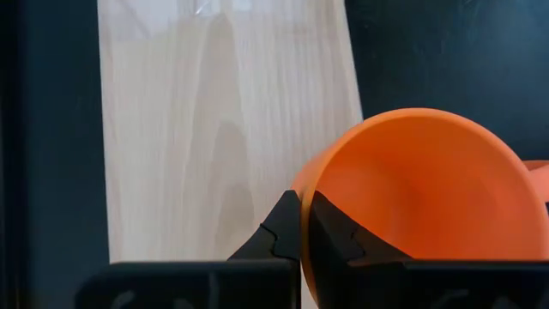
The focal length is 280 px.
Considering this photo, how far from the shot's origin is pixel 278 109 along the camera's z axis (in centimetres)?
21.9

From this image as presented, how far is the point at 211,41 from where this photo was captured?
220mm

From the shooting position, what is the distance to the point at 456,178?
120 mm

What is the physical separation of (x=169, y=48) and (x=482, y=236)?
230 millimetres

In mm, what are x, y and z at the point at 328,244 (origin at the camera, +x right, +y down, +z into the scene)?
(13, 22, 70)

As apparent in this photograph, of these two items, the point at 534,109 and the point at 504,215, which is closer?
the point at 504,215

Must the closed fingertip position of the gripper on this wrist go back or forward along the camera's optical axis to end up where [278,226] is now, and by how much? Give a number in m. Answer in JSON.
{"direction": "back", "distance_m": 0.035}

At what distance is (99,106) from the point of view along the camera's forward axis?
0.236m

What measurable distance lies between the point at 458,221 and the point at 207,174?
0.518ft

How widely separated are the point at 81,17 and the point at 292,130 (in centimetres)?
21.3

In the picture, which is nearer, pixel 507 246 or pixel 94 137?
pixel 507 246

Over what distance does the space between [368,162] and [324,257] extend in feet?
0.255

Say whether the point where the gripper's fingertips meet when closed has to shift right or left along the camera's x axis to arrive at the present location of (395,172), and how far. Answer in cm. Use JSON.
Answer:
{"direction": "right", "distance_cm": 5.0}

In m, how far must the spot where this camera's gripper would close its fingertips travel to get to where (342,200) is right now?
0.040

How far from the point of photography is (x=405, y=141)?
0.119 meters

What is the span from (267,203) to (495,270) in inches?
7.00

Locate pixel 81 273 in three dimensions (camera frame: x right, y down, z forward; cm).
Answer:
(-15.6, 9.3, 22.0)

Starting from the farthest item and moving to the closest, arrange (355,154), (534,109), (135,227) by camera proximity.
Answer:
(534,109) → (135,227) → (355,154)

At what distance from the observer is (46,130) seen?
23.2cm

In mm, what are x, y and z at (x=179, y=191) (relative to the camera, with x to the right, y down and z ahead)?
(-71, 25, 204)

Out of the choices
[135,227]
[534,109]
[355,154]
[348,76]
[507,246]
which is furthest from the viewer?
[534,109]

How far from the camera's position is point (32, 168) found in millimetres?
227

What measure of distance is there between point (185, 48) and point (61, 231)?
0.589ft

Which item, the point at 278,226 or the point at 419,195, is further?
the point at 419,195

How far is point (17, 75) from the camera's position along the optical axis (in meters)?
0.235

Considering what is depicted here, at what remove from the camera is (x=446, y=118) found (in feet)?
0.328

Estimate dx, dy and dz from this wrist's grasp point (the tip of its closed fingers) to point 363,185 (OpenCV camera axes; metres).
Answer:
(0.035, -0.004, 0.034)
